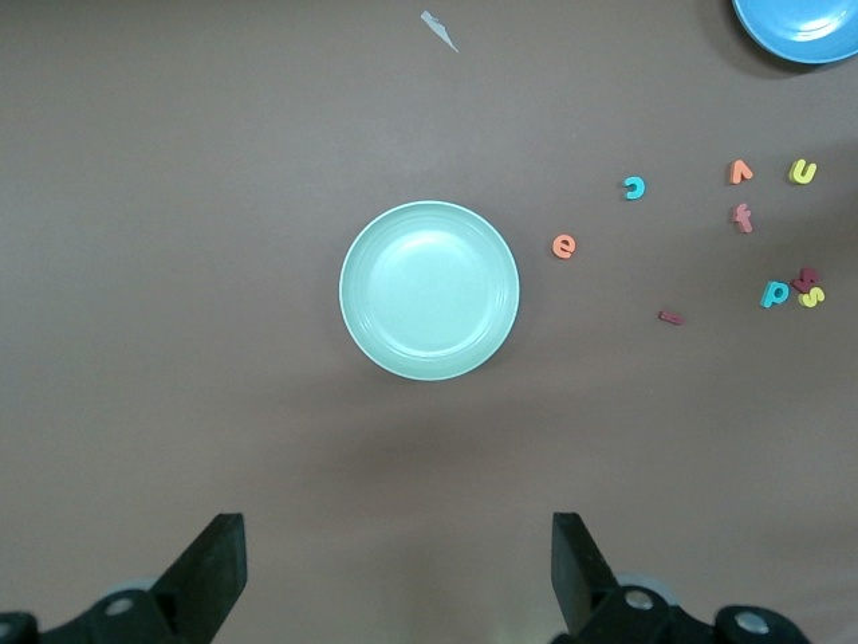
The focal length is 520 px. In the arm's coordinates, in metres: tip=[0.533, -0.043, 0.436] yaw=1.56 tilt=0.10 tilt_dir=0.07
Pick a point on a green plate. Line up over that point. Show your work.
Green plate: pixel (431, 275)
Where the gripper would land: (420, 311)
Offset right in the image ≈ 0.013 m
Offset up in the image ≈ 0.040 m
Image right, in the arm's axes = (cos(yaw), sin(yaw)) = (cos(1.56), sin(1.56)) = (0.011, 1.000)
Image up, in the arm's axes = (-sin(yaw), cos(yaw)) = (-1.000, 0.011)
Move = offset right · image right + offset up · image up = 0.013 · (0.011, 1.000) + 0.040 · (-1.000, 0.011) = (-0.040, 0.013) m
Target = tip + move = (0.533, -0.043) + (-0.040, 0.013) = (0.493, -0.030) m
Length of the move = √((-0.040)² + 0.013²) = 0.042 m
Lined up before the move (within 0.02 m)? 0.042 ≥ 0.02, so no
